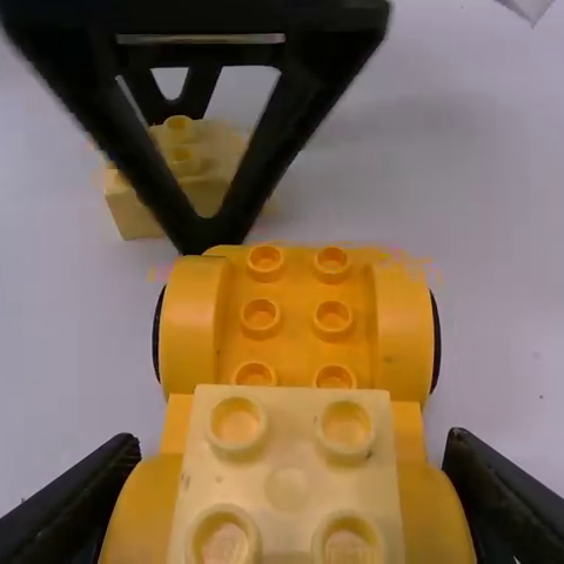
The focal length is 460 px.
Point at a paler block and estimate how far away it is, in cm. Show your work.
Position in the image: (288, 478)
Edge pixels: (181, 473), (396, 475)
Apparent span = sqrt((396 - 181)^2 + (475 - 473)^2) = 215 px
Real span ≈ 3.1 cm
Depth = focal length * real span / apparent span = 460 * 3.1 / 215 = 6.6 cm
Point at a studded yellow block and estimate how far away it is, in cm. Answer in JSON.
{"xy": [261, 314], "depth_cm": 10.3}
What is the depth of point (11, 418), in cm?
11.4
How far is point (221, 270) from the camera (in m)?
0.099
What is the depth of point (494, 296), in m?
0.134
